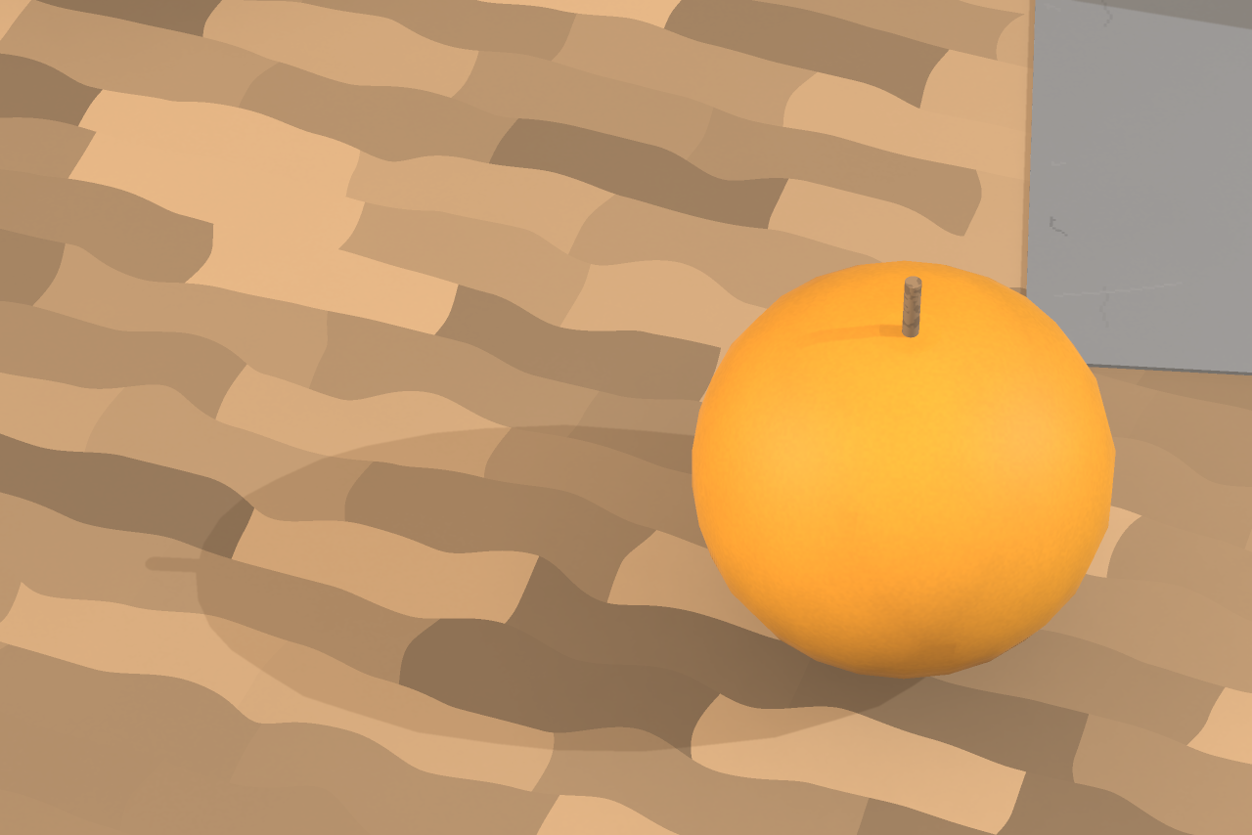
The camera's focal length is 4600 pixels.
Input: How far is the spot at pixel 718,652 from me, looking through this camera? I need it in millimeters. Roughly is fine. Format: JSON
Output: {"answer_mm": 708}
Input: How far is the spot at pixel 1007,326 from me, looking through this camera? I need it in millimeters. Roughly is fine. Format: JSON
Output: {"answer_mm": 677}
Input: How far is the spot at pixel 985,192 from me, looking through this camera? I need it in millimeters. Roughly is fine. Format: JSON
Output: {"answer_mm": 778}
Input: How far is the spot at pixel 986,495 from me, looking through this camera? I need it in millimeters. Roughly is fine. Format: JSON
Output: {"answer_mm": 664}
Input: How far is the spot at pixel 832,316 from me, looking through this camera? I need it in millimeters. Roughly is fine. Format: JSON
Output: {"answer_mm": 677}
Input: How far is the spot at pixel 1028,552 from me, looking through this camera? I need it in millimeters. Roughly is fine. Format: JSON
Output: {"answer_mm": 670}
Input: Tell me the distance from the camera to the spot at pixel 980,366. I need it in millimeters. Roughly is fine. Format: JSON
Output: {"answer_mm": 670}
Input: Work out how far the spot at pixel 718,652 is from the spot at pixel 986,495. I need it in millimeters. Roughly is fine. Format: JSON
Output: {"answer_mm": 63}
